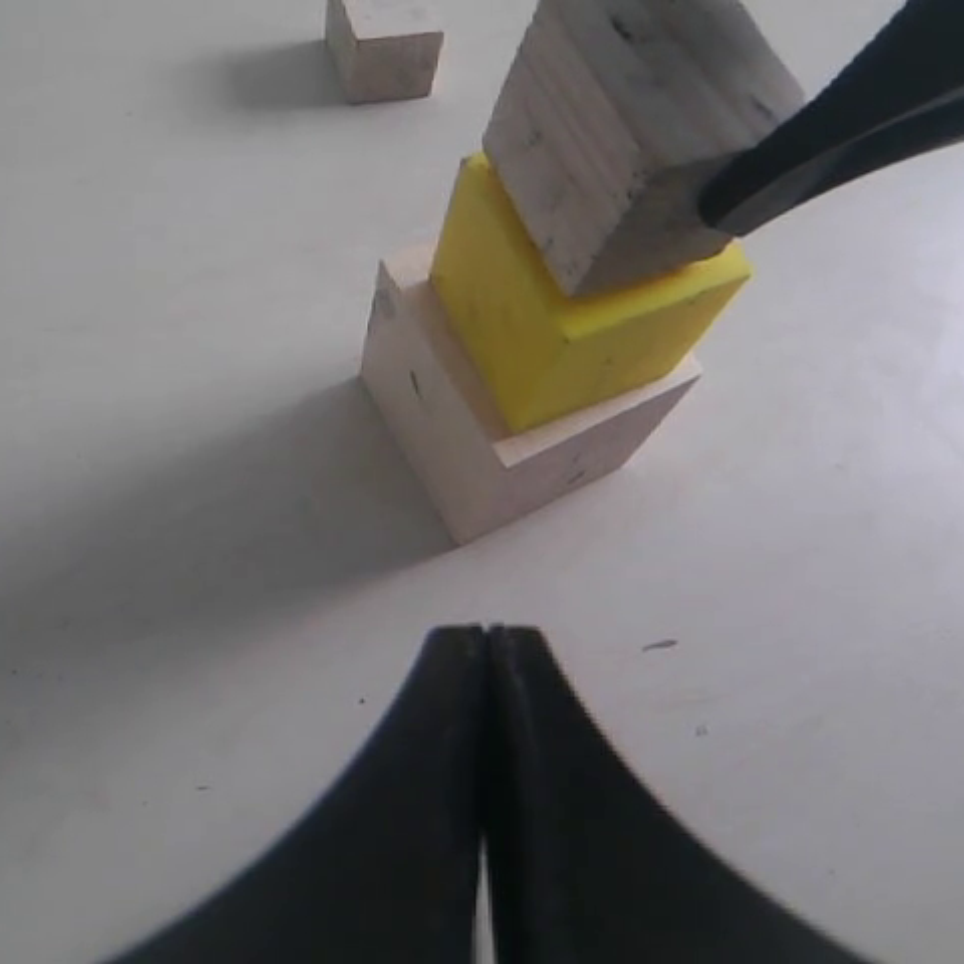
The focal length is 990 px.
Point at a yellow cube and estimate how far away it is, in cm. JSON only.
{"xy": [553, 352], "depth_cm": 25.4}
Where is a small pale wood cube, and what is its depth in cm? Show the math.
Pixel: (382, 41)
Edges: (332, 51), (440, 51)
Size in the image = 440 - 332 = 108 px
Real size: about 4.8 cm
Distance from the camera = focal length * real size / size in the image = 990 * 4.8 / 108 = 44.0 cm
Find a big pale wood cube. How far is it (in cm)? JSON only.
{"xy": [633, 99], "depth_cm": 20.3}
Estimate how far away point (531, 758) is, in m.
0.086
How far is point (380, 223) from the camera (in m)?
0.423
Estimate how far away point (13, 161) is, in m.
0.403
